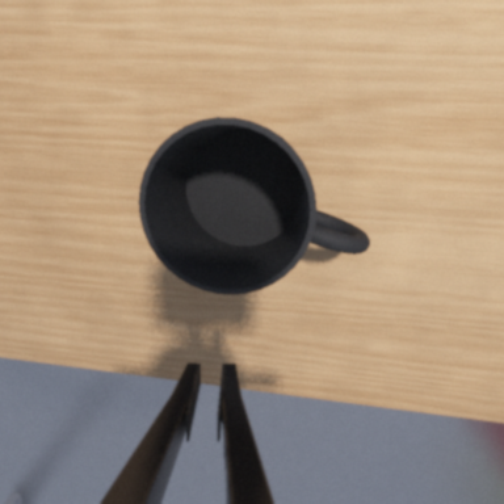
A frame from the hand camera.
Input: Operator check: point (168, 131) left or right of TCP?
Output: Left.
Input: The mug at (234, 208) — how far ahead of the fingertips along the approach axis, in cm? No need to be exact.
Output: 11 cm.
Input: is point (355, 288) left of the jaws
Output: No.
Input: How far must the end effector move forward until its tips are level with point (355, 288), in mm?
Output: 114 mm.
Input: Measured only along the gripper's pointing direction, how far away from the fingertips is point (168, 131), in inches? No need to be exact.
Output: 4 in.
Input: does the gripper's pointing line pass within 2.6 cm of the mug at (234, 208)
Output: No.
